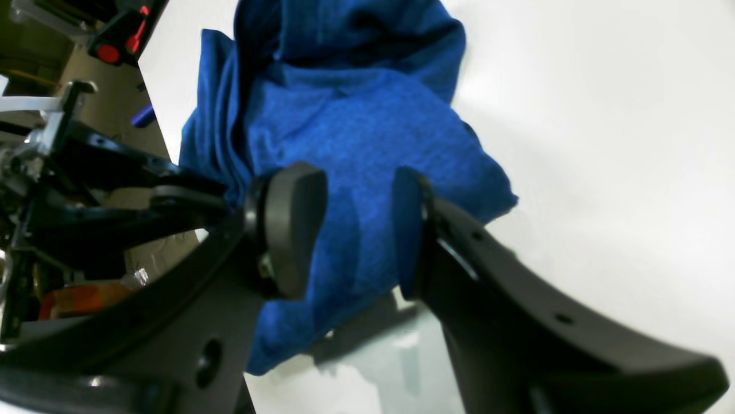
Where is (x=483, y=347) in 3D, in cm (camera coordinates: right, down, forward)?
(2.4, 2.9, 6.6)

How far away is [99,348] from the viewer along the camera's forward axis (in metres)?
0.046

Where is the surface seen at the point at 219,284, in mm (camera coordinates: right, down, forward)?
(-32, 16, 67)

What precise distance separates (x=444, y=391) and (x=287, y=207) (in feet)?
0.420

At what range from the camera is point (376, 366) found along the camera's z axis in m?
0.173

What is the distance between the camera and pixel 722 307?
0.101 metres

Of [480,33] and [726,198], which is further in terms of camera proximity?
[480,33]

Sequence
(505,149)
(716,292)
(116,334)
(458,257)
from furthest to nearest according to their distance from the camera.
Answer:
(505,149)
(716,292)
(458,257)
(116,334)

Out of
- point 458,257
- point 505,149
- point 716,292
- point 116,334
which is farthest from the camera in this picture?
point 505,149

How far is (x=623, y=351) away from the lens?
4.5 cm

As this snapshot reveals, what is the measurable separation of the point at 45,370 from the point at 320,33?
0.532ft

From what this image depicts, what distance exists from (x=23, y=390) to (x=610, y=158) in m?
0.166

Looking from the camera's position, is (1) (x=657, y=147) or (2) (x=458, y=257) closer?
(2) (x=458, y=257)

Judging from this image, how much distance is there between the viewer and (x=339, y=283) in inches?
5.66

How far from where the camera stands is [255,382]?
0.729 feet

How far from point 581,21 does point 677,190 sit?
0.076 metres

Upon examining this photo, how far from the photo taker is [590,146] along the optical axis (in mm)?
124

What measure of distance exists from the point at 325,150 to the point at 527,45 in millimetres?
102

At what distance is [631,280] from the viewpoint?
114mm

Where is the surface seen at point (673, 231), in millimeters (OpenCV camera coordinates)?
(108, 8, 109)

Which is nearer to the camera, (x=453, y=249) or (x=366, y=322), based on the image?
(x=453, y=249)

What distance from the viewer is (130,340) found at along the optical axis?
48 mm

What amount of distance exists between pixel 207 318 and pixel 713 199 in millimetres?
157
